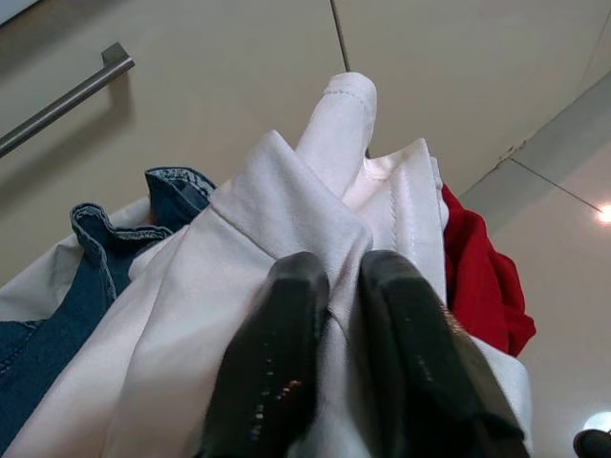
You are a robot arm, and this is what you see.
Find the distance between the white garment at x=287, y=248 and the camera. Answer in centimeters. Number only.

10.9

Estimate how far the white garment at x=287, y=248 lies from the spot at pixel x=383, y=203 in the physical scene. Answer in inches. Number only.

1.5

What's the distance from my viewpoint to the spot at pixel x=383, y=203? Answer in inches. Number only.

4.9

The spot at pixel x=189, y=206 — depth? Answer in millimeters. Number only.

274

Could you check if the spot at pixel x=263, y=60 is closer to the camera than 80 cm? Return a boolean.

true

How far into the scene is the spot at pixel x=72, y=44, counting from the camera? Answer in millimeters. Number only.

258

